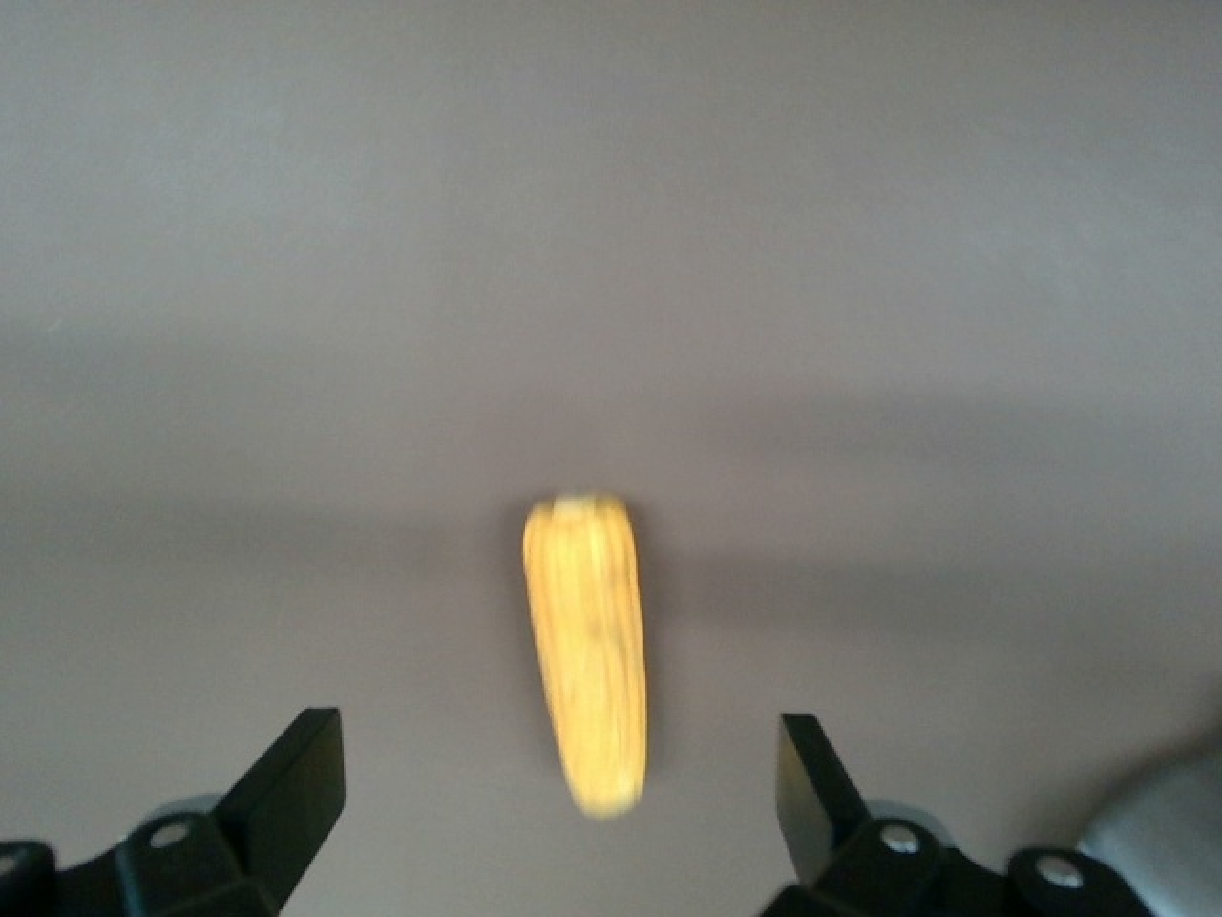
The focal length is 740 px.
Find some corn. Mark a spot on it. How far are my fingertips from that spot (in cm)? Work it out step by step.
Where the fingertips would meet: pixel (567, 730), depth ≈ 16.4 cm
Corn: pixel (590, 650), depth ≈ 33.5 cm
Ahead = object depth - fingertip depth = 33.5 - 16.4 = 17.1 cm
Right of the fingertips ≈ 0.0 cm
Down from the fingertips ≈ 2.6 cm
Total distance = √(ahead² + right² + down²) = √(17.1² + 0.0² + 2.6²) = 17.3 cm
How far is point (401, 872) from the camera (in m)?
0.417
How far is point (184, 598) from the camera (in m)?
0.377
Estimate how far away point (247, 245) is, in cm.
33.2
